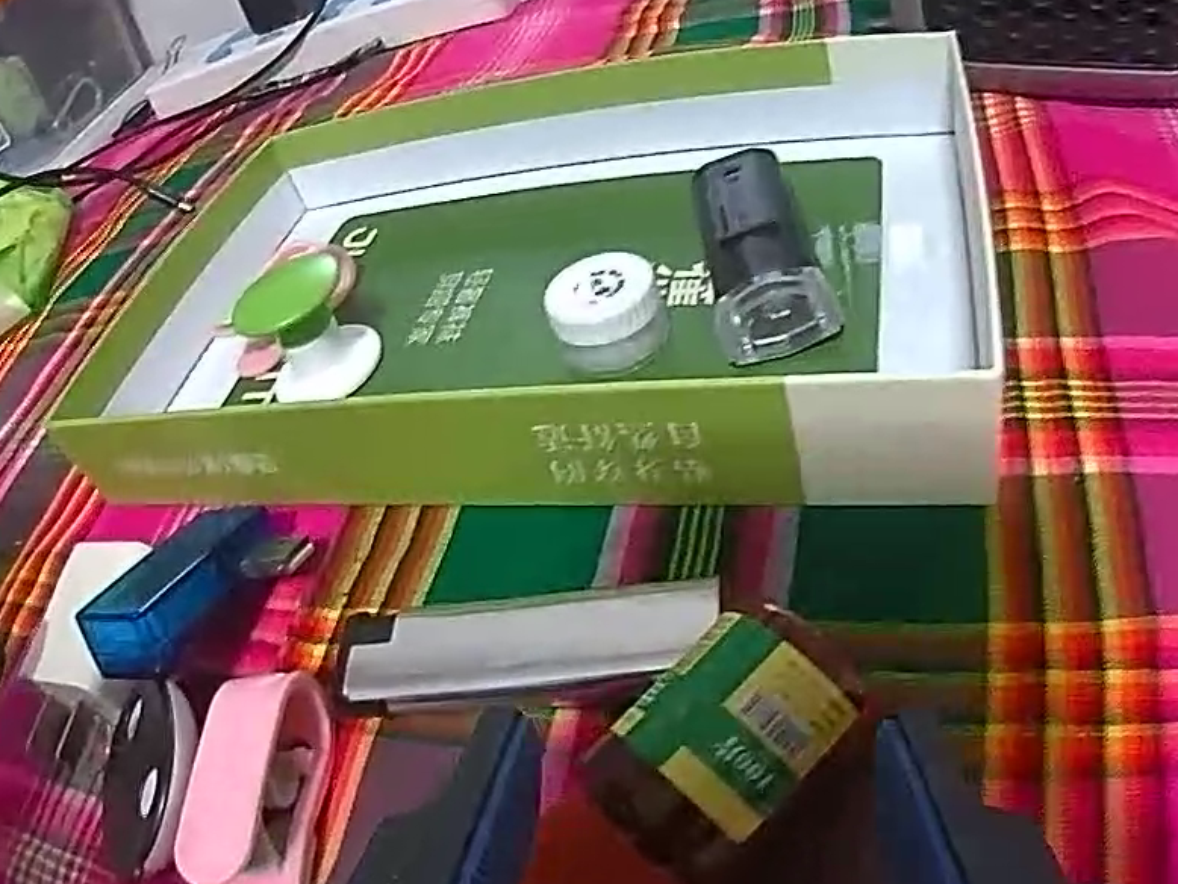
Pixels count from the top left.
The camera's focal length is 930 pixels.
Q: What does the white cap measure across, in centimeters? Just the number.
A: 2.6
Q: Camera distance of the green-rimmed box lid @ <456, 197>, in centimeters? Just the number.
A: 29.4
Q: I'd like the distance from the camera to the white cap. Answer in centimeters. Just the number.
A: 20.8
